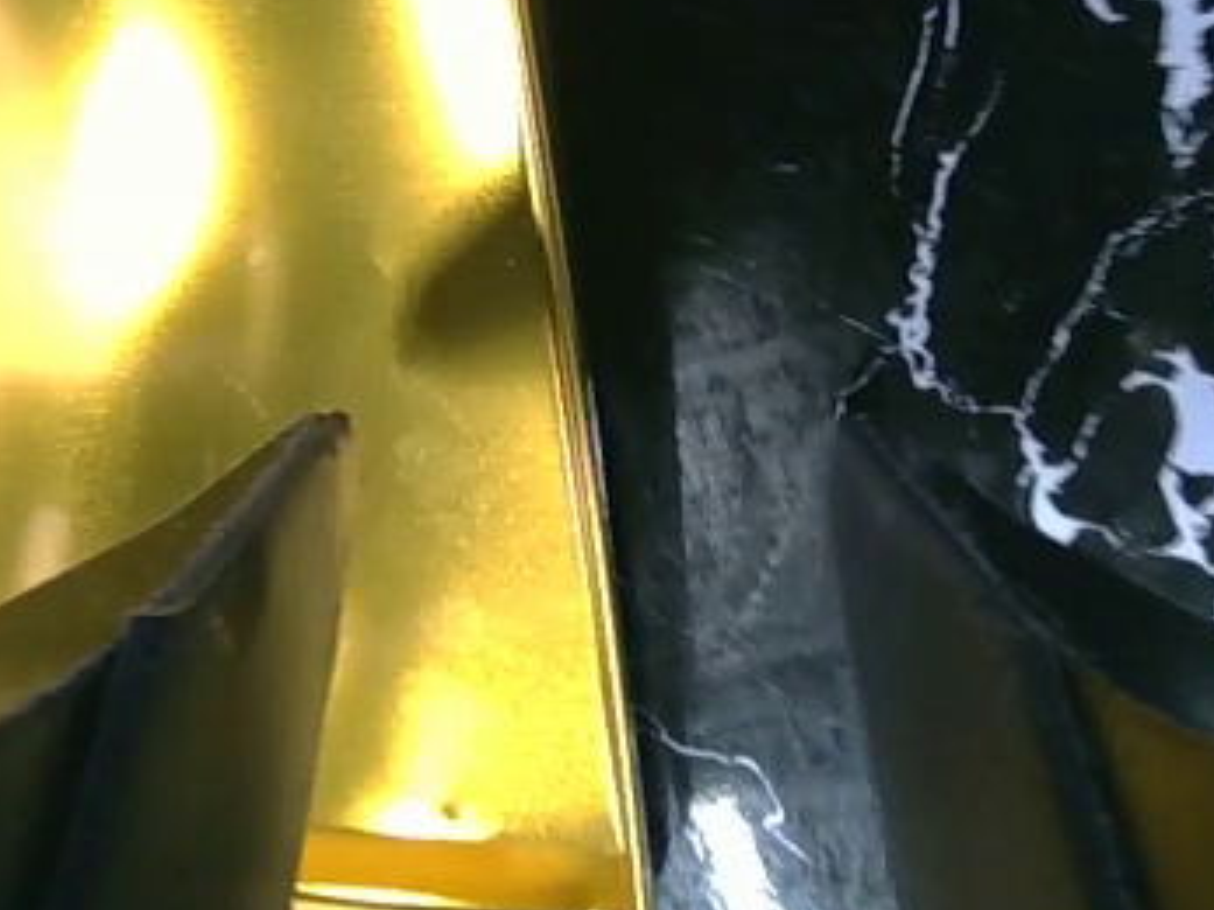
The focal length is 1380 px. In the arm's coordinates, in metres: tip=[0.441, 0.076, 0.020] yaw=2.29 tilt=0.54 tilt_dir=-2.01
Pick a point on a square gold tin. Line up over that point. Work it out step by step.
Square gold tin: at (1, 75)
Going straight down, the gripper lands at: (602, 412)
Gap right in the picture ≈ -0.070 m
Gap up in the picture ≈ 0.036 m
Picture right, in the arm's axes = (cos(yaw), sin(yaw)) = (cos(2.29), sin(2.29)) = (-0.659, 0.752)
Picture up, in the arm's axes = (-sin(yaw), cos(yaw)) = (-0.752, -0.659)
Move = gap right × picture right + gap up × picture up = -0.070 × (-0.659, 0.752) + 0.036 × (-0.752, -0.659) = (0.019, -0.076) m
New position = tip + move = (0.441, 0.076) + (0.019, -0.076) = (0.460, 0.000) m
Distance to move = √(0.019² + (-0.076)²) = 0.078 m
Lined up to begin with (within 0.02 m)? 0.078 ≥ 0.02, so no
